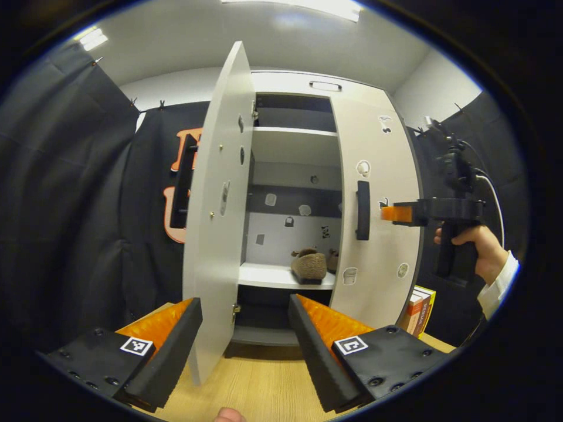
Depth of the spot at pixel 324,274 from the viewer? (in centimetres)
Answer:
Approx. 45.1 cm.
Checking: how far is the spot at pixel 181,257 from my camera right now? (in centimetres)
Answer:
Approx. 94.2 cm.
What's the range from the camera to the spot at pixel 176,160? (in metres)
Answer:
Approx. 0.964 m.
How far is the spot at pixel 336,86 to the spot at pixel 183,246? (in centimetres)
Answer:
Approx. 116.7 cm.
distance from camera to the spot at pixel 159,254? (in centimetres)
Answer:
Approx. 92.4 cm.
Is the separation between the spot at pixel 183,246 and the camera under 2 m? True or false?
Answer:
True.
